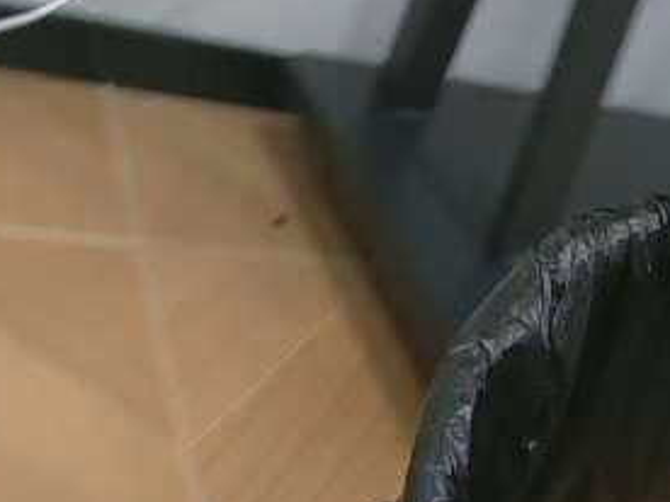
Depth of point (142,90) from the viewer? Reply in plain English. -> The camera is separated from point (142,90) by 876mm.
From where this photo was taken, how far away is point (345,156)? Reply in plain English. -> From where the picture was taken, point (345,156) is about 760mm away.
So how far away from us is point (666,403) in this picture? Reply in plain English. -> Relative to the camera, point (666,403) sits at a depth of 253mm.
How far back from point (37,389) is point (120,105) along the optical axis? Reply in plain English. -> The extra depth of point (120,105) over point (37,389) is 282mm.
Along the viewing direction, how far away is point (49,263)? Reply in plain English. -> The camera is separated from point (49,263) by 652mm.
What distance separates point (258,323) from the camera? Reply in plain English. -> The camera is separated from point (258,323) by 674mm.
